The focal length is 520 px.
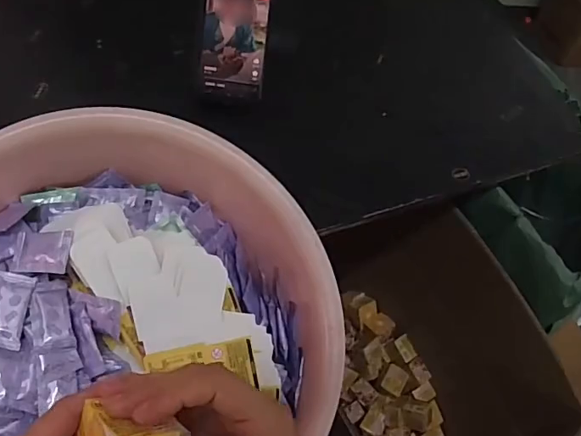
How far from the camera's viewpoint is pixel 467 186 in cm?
63.0

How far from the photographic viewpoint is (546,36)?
1.602m

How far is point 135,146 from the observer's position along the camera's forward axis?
0.396 metres

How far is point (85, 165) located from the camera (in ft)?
1.325

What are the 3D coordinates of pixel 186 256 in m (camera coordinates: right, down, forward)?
(-0.074, 0.027, 0.366)

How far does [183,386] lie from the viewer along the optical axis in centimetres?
23.5

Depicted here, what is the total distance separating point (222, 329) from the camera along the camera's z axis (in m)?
0.366

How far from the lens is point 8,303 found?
33.5 centimetres

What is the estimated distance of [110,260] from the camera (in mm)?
347

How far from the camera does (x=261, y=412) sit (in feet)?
0.795
